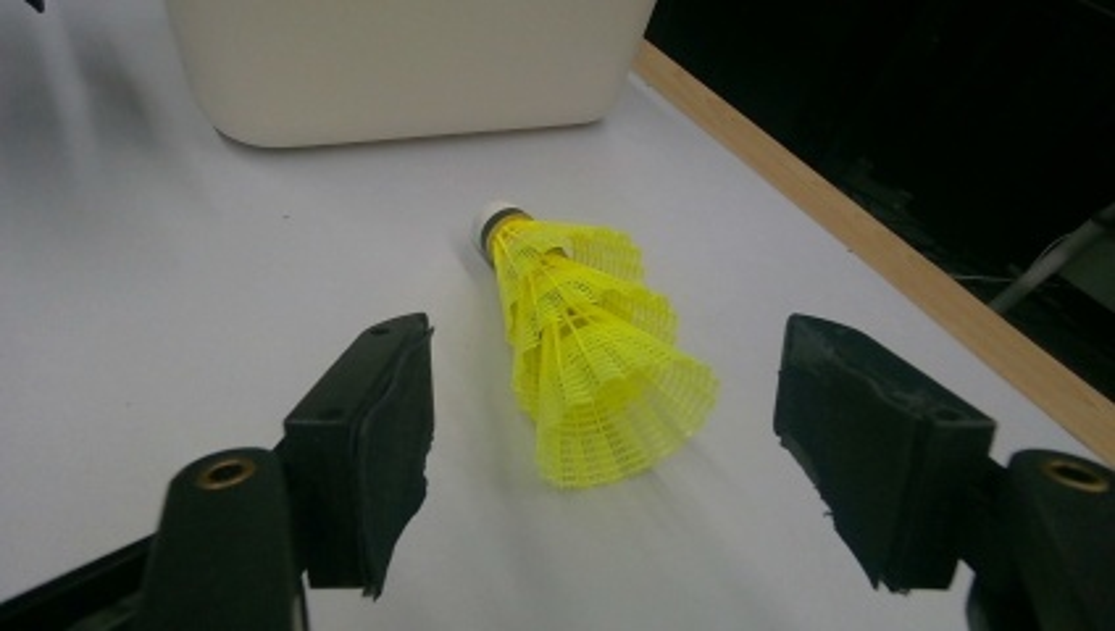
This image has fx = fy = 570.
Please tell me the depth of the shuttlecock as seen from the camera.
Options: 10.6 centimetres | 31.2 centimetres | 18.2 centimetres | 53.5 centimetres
18.2 centimetres

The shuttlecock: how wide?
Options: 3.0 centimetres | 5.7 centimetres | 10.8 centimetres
5.7 centimetres

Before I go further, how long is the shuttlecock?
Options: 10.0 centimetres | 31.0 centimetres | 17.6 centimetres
10.0 centimetres

